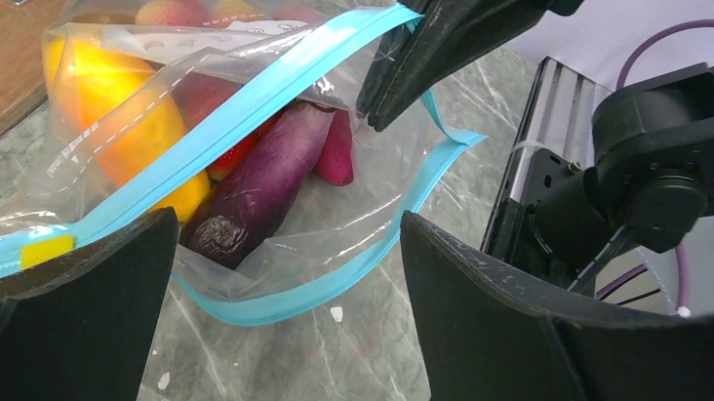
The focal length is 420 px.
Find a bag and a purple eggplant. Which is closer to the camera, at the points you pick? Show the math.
Bag: pixel (192, 64), depth ≈ 17.9 cm
Purple eggplant: pixel (238, 217), depth ≈ 22.3 cm
Comparison: 17.9 < 22.3
Answer: bag
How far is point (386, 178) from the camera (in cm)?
34.0
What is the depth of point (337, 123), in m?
0.279
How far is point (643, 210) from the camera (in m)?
0.242
